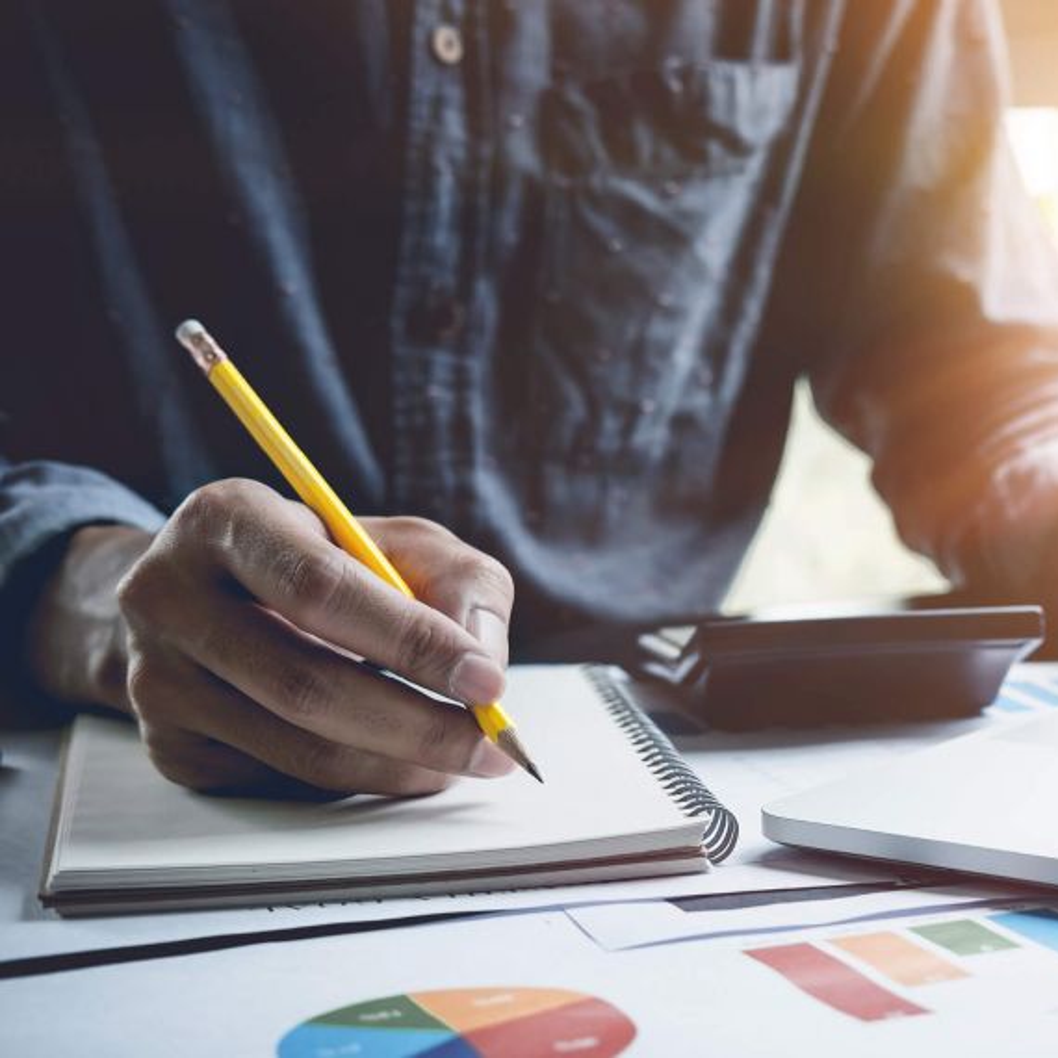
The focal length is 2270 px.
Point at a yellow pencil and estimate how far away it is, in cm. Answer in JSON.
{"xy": [322, 502], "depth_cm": 63.6}
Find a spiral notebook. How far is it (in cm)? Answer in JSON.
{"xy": [392, 839], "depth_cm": 59.0}
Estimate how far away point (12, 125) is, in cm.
94.1
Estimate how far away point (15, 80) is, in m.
0.934
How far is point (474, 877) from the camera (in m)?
0.581
